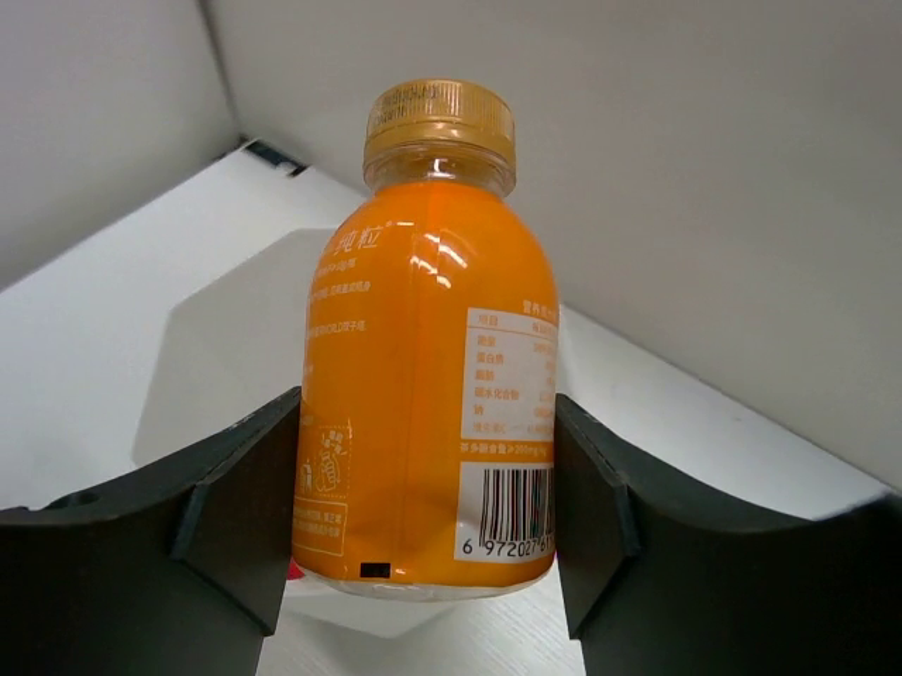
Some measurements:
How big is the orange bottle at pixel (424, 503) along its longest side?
about 0.119 metres
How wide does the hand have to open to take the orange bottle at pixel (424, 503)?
about 0.057 metres
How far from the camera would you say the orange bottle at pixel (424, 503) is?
about 0.107 metres
